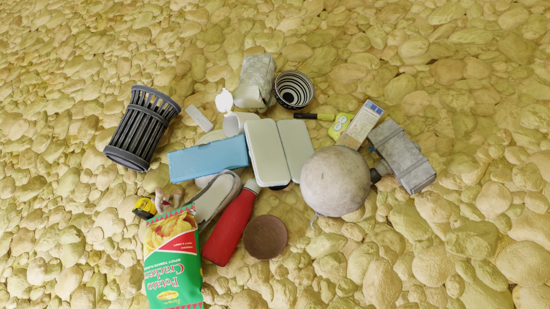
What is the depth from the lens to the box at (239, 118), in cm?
113.6
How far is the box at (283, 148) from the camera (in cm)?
105.4
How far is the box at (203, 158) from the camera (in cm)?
108.9
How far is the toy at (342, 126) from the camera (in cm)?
106.5
